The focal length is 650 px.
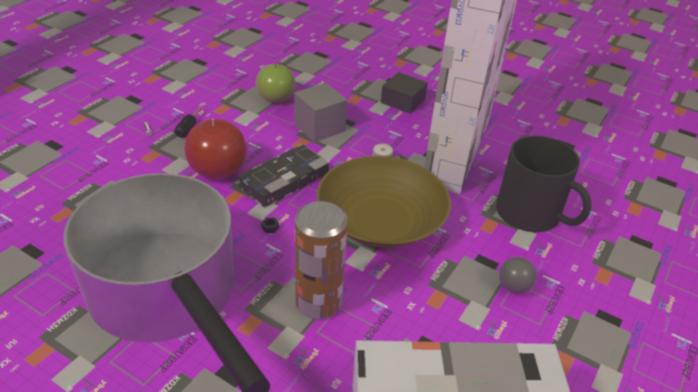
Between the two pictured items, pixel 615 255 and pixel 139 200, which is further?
pixel 615 255

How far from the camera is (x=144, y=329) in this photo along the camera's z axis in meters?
0.671

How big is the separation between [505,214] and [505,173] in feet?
0.181

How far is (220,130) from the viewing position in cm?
85.5

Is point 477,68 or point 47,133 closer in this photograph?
point 477,68

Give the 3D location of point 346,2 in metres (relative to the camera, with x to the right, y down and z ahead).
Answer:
(-0.006, -0.401, 1.349)

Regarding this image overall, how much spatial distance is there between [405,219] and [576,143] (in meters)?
0.339

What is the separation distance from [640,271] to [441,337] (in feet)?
0.930

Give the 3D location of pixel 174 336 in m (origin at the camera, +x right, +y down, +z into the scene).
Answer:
(-0.185, 0.149, 0.689)

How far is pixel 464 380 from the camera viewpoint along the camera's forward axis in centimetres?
58.6

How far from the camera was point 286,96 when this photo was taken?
3.363 feet

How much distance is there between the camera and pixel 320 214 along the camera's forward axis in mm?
654

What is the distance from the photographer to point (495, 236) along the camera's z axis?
0.839 meters

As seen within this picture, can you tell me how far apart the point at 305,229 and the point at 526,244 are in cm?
33.1

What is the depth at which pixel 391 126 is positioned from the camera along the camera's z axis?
101.5 centimetres

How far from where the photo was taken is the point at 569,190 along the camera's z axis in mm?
820
